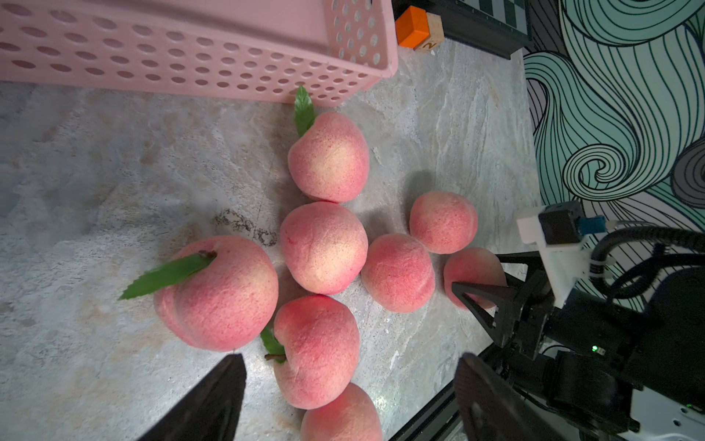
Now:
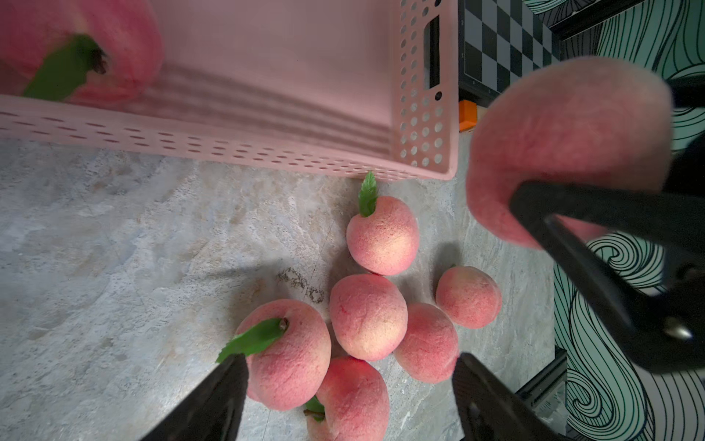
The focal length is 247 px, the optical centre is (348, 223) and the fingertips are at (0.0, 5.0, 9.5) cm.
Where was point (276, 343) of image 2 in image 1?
[198, 274]
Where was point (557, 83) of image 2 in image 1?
out of view
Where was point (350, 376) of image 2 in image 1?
[308, 310]
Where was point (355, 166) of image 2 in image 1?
[278, 75]
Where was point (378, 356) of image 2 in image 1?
[336, 284]
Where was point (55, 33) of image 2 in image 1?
out of view
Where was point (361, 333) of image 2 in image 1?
[310, 260]
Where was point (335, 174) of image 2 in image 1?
[264, 97]
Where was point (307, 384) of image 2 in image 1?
[241, 314]
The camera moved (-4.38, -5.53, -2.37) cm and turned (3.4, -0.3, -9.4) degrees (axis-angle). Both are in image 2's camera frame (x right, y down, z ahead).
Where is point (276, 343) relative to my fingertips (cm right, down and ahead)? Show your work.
Same point in image 1: (198, 274)
Lens distortion: small
Corrected for the turn = (198, 274) rotated by (-3.4, 0.3, 9.4) degrees = (191, 264)
Disparity in x = 191 − 276 = -85 px
Pixels from centre = 191 − 348 = -157 px
Depth = (focal length × move right − pixels from centre × move ahead) ÷ disparity = (247 × (-4.38) − (-157) × (-2.37)) ÷ (-85) = (-1081.86 − 372.09) ÷ (-85) = -1453.95 ÷ (-85) = 17.1 cm
Right of the camera ≈ -4.9 cm
Down from the camera ≈ 7.8 cm
From the fingertips = (right, down, depth) − fingertips = (-4.9, 7.8, 17.1) − (0.0, 5.0, 9.5) = (-4.9, 2.8, 7.6) cm
If I closed now, would that point be between the fingertips? no
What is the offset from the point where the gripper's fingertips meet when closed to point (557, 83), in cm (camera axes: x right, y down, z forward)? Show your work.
Same point in image 1: out of view, so can't triangulate
Estimated depth ≈ 11.1 cm
Right of the camera ≈ 9.4 cm
Down from the camera ≈ -5.9 cm
From the fingertips = (right, down, depth) − fingertips = (9.4, -5.9, 11.1) − (0.0, 5.0, 9.5) = (9.4, -10.9, 1.6) cm
If I closed now, would that point be between the fingertips? no
